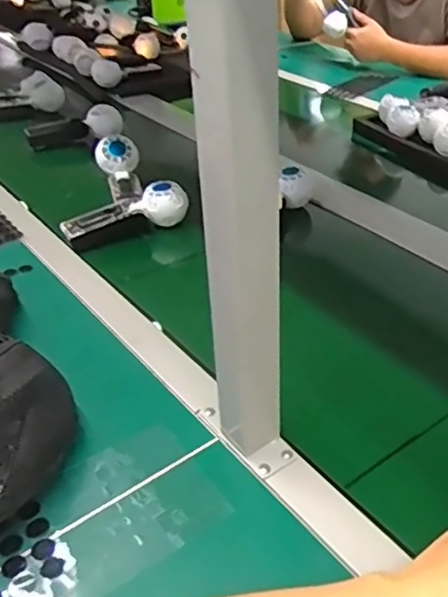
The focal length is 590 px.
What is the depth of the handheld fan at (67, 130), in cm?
114.5
